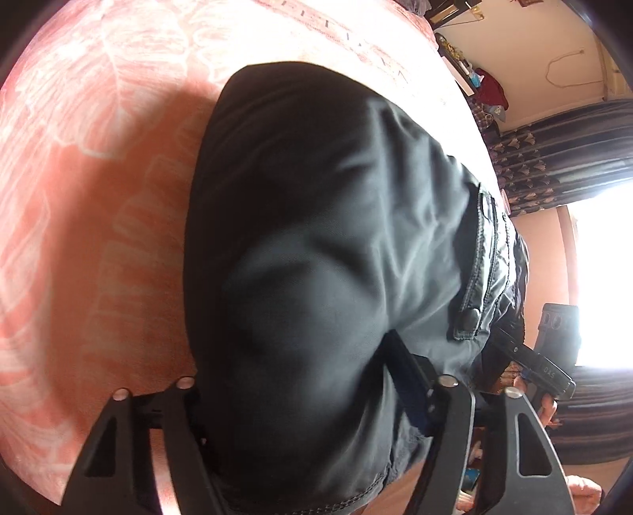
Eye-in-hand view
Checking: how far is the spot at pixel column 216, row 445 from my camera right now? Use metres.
0.06 metres
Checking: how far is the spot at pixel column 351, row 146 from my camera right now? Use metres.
0.09 metres
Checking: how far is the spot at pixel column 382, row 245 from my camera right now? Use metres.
0.10 metres
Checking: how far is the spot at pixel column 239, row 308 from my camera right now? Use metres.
0.07 metres
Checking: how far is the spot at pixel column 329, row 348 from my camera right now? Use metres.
0.08 metres
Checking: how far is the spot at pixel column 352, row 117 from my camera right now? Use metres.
0.09 metres
